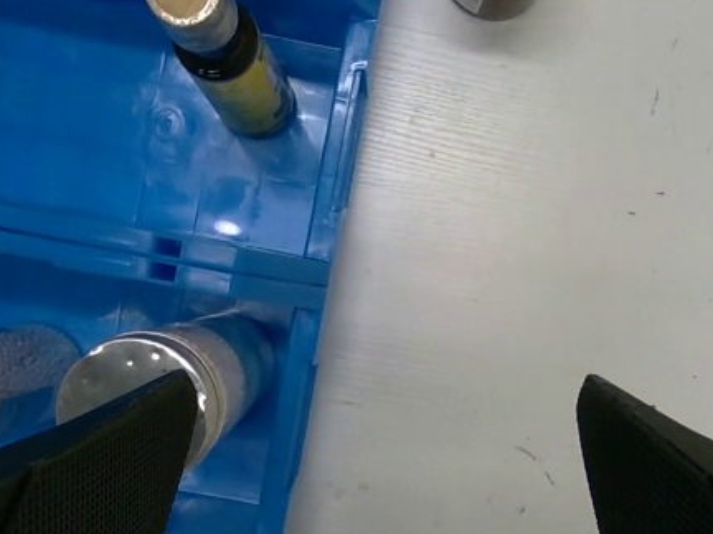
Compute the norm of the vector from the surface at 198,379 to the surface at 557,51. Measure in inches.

About 11.5 in apart.

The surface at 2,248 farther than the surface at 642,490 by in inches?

7.4 in.

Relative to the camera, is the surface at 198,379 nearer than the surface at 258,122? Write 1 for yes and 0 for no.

1

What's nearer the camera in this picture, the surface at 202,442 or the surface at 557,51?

The surface at 202,442 is closer.

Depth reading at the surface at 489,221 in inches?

Looks like 15.4 in.

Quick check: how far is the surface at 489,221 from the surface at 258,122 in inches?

Roughly 5.7 in.

